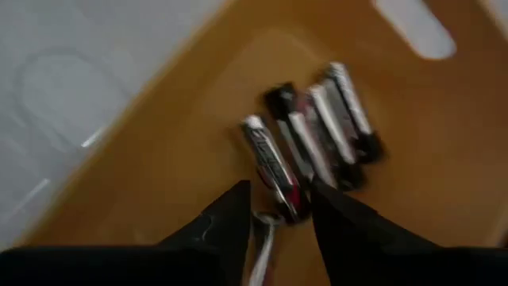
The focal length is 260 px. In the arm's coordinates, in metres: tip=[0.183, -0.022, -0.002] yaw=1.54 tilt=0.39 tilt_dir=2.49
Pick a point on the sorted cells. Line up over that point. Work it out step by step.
Sorted cells: pixel (312, 147)
Where the gripper would land: (281, 188)
Offset right in the picture ≈ 0.011 m
Offset up in the picture ≈ 0.017 m
Picture right, in the arm's axes = (cos(yaw), sin(yaw)) = (cos(1.54), sin(1.54)) = (0.031, 1.000)
Picture up, in the arm's axes = (-sin(yaw), cos(yaw)) = (-1.000, 0.031)
Move = offset right * picture right + offset up * picture up = 0.011 * (0.031, 1.000) + 0.017 * (-1.000, 0.031) = (-0.017, 0.012) m
Target = tip + move = (0.183, -0.022) + (-0.017, 0.012) = (0.166, -0.010) m
Distance to move = sqrt((-0.017)^2 + 0.012^2) = 0.021 m
Lined up before moving (within 0.02 m)? 0.021 >= 0.02, so no
